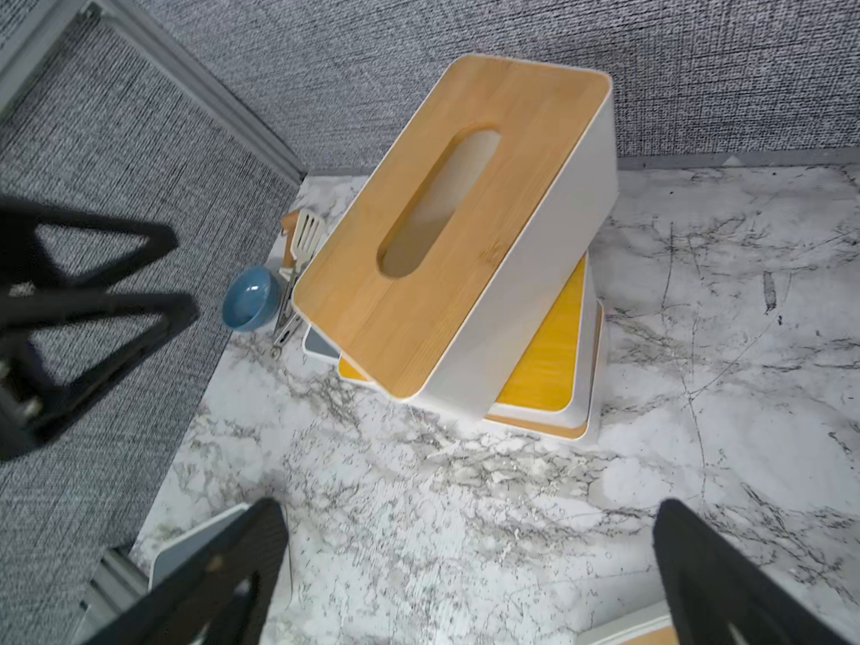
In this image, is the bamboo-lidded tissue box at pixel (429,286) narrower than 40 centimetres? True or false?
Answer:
True.
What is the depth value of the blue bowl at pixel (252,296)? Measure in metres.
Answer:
0.723
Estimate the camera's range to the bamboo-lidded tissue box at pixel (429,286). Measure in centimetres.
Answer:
21.8
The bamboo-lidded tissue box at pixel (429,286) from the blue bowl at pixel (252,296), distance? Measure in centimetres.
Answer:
63.5
